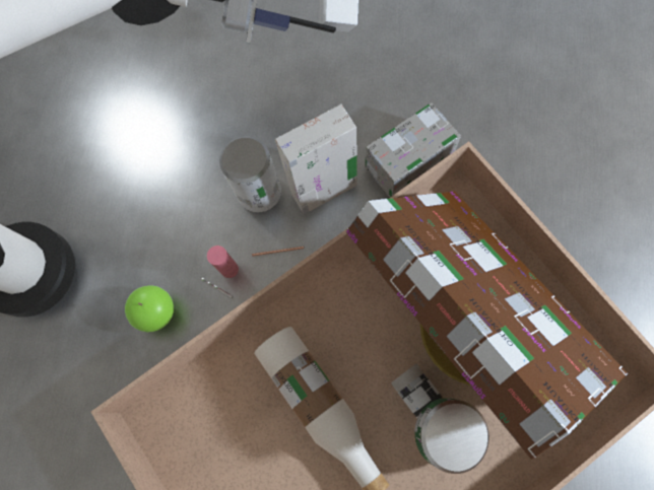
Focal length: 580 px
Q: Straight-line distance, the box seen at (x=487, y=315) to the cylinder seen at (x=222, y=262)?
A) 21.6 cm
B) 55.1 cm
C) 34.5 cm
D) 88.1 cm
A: C
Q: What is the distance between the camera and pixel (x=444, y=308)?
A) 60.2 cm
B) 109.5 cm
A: A
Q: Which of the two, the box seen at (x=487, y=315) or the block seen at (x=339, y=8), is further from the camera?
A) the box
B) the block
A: B
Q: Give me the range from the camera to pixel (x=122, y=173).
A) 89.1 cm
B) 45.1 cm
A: A
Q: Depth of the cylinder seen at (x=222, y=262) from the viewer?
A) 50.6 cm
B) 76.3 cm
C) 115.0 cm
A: B
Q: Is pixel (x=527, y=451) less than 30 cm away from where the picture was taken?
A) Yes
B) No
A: B
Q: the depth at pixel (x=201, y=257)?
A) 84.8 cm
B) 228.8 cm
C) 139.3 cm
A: A
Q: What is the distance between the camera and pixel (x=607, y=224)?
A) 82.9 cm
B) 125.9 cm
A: A
